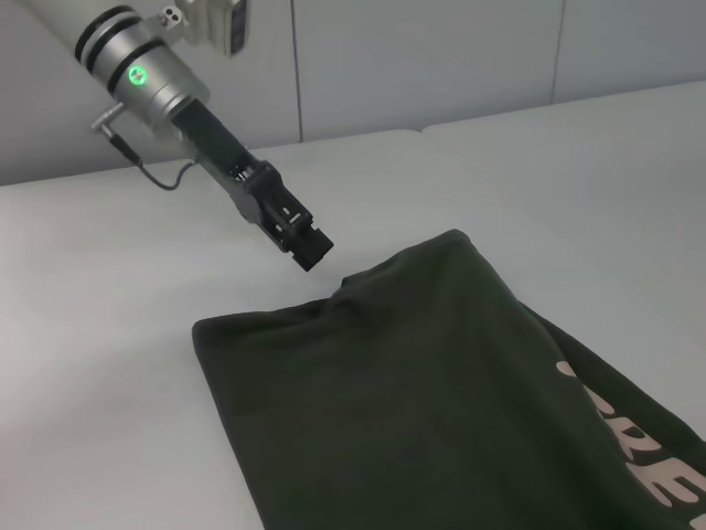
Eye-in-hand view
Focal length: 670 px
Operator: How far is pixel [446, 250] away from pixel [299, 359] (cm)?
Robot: About 17.9 centimetres, straight-line.
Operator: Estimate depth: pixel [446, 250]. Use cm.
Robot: Estimated at 59.4 centimetres.
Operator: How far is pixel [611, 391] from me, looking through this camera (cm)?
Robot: The depth is 45.9 centimetres.
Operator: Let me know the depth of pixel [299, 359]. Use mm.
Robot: Maybe 493 millimetres.
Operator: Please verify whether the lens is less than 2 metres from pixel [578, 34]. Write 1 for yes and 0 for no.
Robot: 1
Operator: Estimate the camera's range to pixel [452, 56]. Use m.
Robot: I'd say 0.912 metres.
